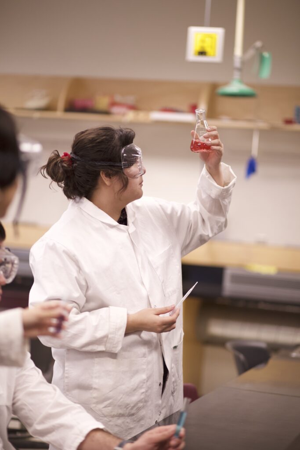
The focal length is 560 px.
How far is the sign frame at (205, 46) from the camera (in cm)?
374.4
